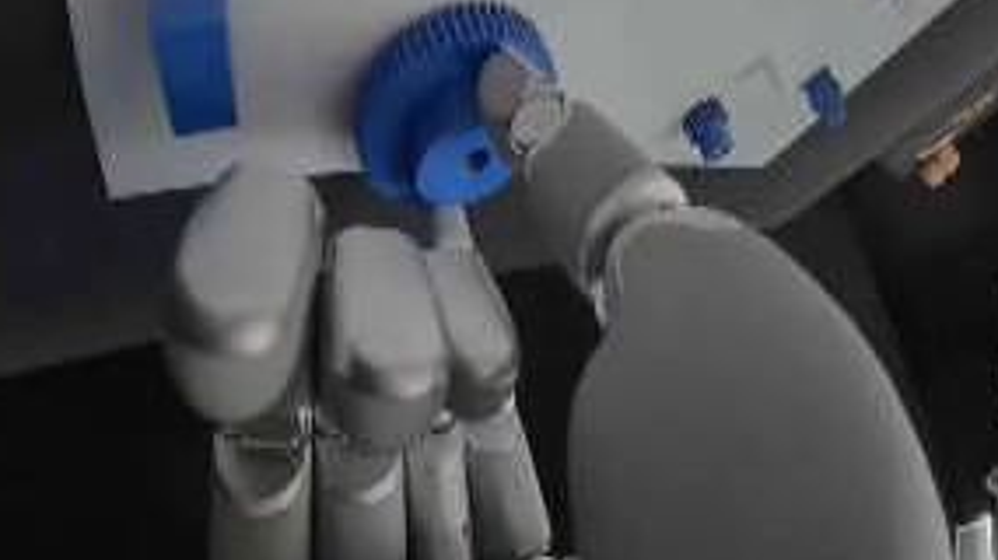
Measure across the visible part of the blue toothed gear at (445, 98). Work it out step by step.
Real size ≈ 6.0 cm
Edge pixels: (403, 202), (486, 2)
Size in the image = √((486 − 403)² + (202 − 2)²) = 217 px
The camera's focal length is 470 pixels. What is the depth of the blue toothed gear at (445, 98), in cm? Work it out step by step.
Depth = focal length × real size ÷ size in the image = 470 × 6.0 ÷ 217 = 13.0 cm
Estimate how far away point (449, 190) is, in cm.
14.0
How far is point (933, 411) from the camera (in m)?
2.12
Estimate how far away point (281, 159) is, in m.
0.12
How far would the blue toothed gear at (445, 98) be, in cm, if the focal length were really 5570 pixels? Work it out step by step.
Depth = focal length × real size ÷ size in the image = 5570 × 6.0 ÷ 217 = 154.0 cm
